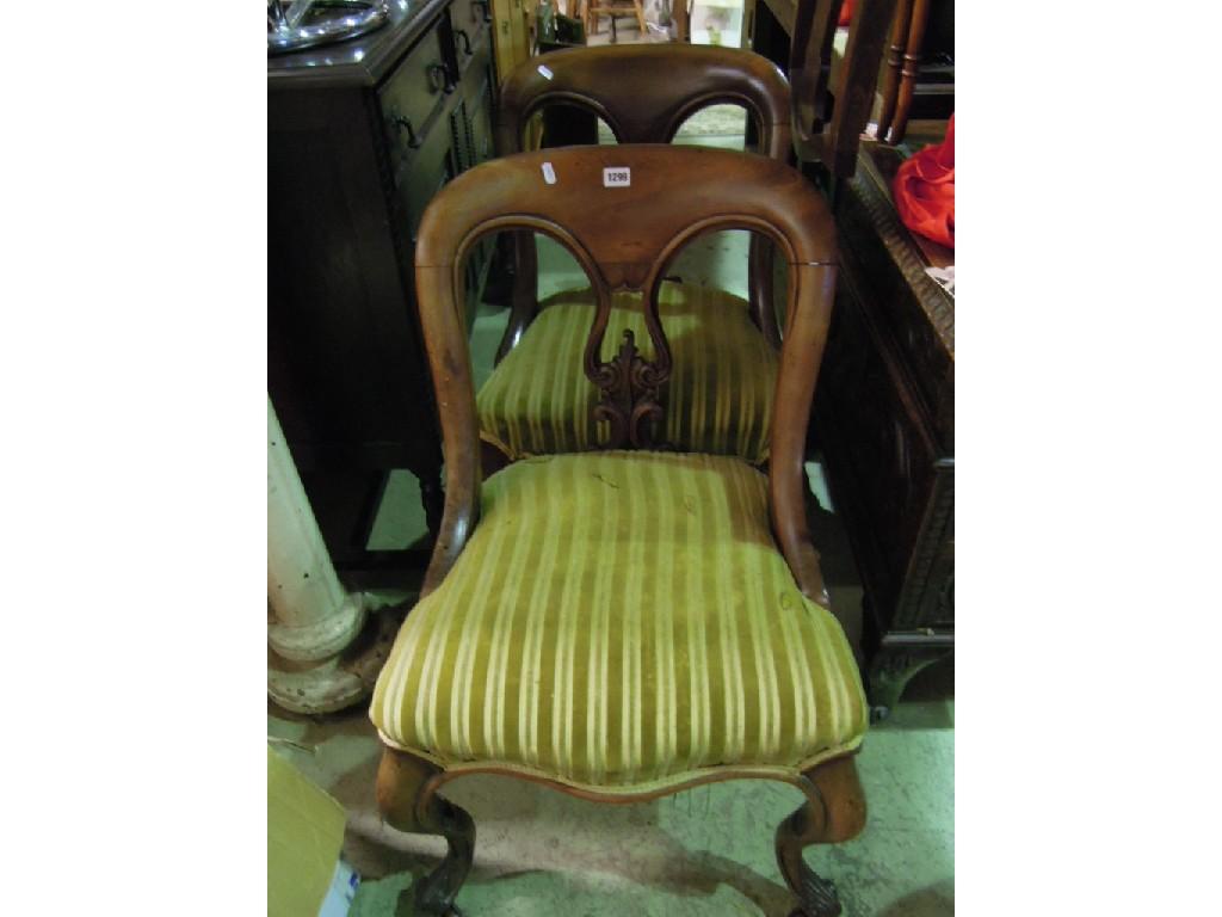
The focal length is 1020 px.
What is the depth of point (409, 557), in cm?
164.4
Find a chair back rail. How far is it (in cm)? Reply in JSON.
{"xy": [628, 262], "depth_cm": 107.9}
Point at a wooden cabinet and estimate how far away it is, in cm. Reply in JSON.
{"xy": [894, 430], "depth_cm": 129.1}
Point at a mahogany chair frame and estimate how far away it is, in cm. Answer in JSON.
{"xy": [643, 117], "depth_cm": 136.4}
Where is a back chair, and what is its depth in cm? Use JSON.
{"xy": [703, 312], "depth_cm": 142.6}
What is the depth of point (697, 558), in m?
1.072
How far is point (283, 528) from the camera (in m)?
1.255
